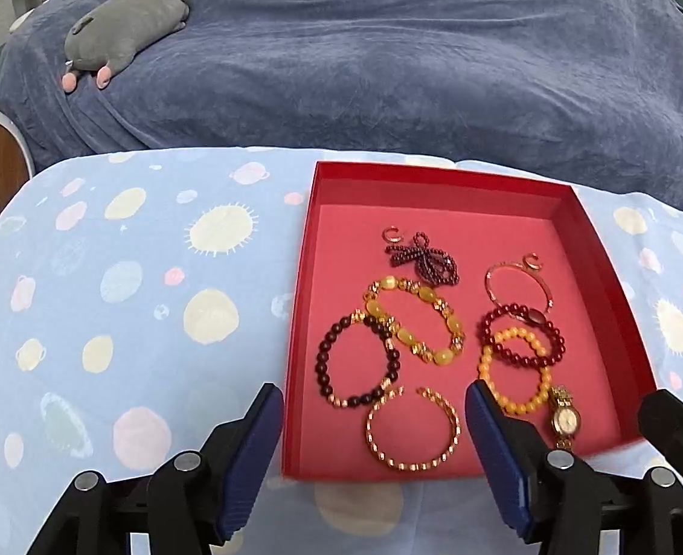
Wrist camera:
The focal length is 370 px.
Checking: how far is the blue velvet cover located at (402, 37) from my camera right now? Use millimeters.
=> Roughly 772 millimeters.
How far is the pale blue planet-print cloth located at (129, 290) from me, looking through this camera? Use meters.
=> Roughly 0.285 meters.
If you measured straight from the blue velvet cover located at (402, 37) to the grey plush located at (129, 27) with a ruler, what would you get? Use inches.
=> Roughly 28.6 inches.
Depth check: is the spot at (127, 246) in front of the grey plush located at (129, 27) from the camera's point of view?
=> Yep.
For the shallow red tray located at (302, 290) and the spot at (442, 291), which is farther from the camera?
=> The spot at (442, 291).
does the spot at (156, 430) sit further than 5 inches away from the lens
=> Yep.
